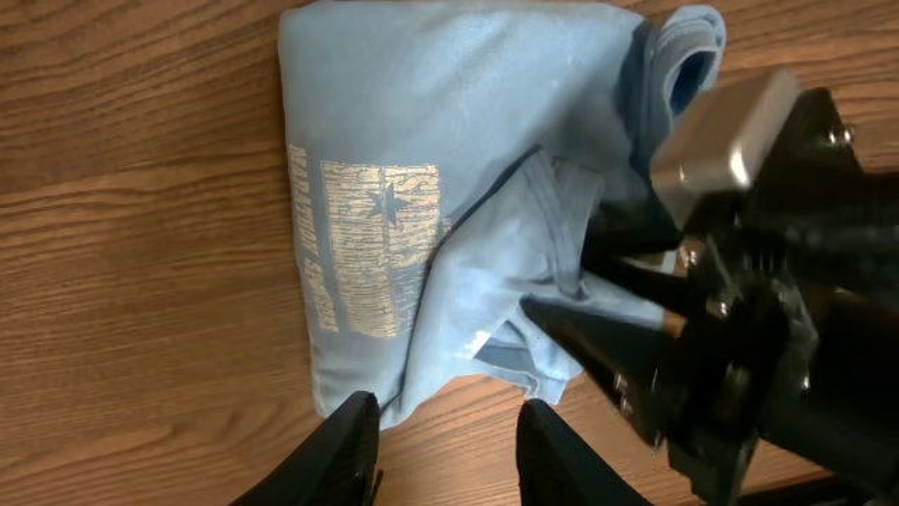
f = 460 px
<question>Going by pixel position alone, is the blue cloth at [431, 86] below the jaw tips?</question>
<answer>No.</answer>
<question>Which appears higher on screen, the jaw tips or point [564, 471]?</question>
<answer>The jaw tips.</answer>
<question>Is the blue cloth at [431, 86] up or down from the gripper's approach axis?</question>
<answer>Up.</answer>
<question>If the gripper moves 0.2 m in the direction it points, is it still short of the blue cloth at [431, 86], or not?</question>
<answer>No.</answer>
